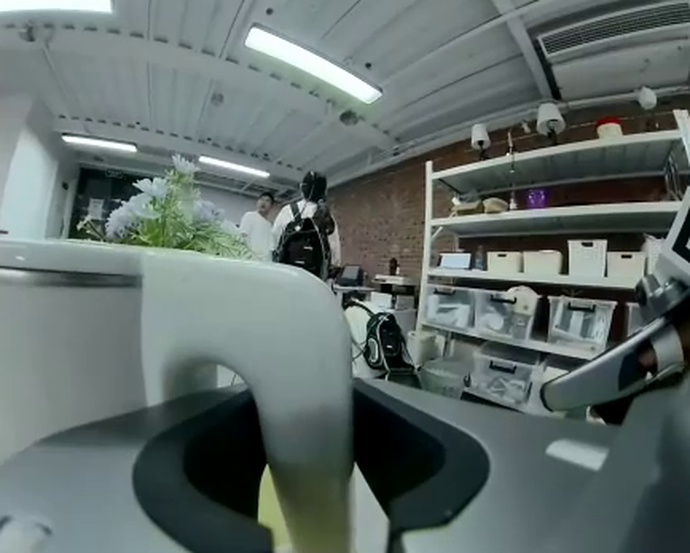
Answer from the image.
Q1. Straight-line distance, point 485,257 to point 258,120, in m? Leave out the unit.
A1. 3.09

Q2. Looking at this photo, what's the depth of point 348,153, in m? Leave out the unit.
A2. 3.62

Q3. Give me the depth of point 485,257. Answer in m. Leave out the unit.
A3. 1.88

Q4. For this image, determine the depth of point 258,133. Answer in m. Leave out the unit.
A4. 3.04

